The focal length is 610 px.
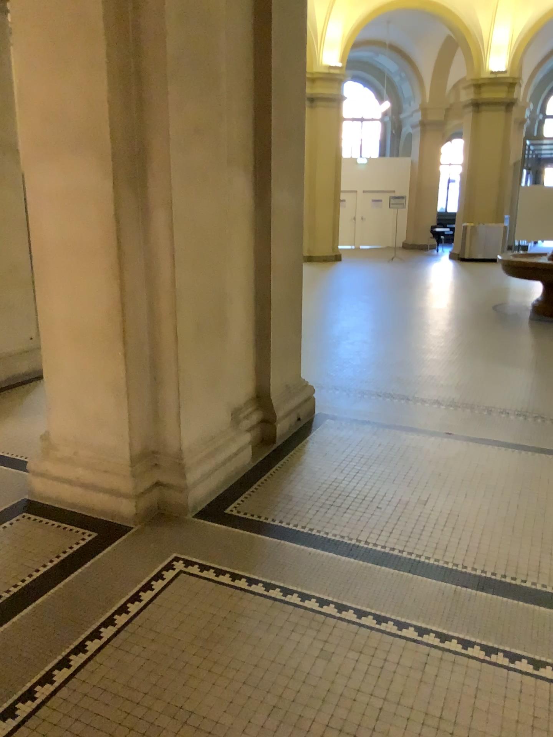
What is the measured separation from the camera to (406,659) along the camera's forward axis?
83.9 inches

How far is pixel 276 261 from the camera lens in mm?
3994

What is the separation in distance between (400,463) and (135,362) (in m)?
1.76

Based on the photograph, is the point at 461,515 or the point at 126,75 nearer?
the point at 126,75

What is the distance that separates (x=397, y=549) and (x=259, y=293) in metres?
1.87

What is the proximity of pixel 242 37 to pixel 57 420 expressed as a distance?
2.37 meters

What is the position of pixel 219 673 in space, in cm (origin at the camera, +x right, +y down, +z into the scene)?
(-19, 106, 207)

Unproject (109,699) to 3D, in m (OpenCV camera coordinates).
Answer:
(-0.53, 1.09, 1.96)

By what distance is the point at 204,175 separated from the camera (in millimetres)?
3104

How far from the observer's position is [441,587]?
254 centimetres

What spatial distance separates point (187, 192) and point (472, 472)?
2.29 m

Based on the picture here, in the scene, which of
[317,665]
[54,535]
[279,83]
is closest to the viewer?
[317,665]

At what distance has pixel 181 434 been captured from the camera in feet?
10.3

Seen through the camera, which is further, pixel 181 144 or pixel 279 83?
pixel 279 83

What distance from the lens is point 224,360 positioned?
358 centimetres

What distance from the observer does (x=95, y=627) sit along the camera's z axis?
7.49ft

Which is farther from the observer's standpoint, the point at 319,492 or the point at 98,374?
the point at 319,492

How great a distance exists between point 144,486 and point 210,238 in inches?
52.5

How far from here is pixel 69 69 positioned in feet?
8.95

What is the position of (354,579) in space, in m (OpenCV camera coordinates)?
(0.34, 0.93, 2.60)

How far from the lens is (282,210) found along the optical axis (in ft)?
12.9

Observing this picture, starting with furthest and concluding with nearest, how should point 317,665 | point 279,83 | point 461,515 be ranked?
1. point 279,83
2. point 461,515
3. point 317,665

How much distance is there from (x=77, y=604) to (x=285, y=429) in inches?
77.5
